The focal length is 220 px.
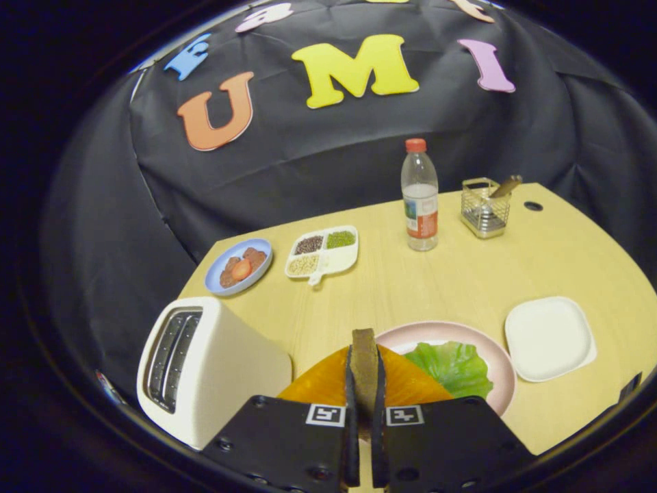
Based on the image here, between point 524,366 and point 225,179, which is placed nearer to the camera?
point 524,366

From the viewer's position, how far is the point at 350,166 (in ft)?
2.140

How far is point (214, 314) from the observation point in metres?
0.170

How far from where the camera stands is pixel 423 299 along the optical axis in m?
0.310

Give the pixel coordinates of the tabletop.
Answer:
(450,274)

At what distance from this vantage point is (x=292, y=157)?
0.646 metres

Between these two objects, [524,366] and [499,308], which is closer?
[524,366]

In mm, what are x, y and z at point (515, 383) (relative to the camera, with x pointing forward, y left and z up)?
(125, -193, -178)

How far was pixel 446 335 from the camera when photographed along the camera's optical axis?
0.232 metres

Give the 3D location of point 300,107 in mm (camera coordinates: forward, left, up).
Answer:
(550, 115, 488)

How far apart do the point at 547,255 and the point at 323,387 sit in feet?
1.506

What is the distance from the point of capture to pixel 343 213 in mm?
634

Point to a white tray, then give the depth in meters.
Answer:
(549, 337), 0.157 meters

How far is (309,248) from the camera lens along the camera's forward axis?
487 mm

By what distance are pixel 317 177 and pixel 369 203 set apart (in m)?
0.202

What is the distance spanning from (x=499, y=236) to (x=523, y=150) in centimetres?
53.9

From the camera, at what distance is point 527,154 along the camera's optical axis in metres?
0.490

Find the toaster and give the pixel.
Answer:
(202, 365)

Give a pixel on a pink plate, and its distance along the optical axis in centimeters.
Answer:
[501, 374], 15.2 centimeters

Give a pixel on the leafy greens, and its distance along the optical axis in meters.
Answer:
(453, 365), 0.186 meters

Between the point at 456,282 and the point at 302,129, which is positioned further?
the point at 302,129

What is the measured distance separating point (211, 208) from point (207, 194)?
0.216ft

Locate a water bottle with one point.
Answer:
(419,198)
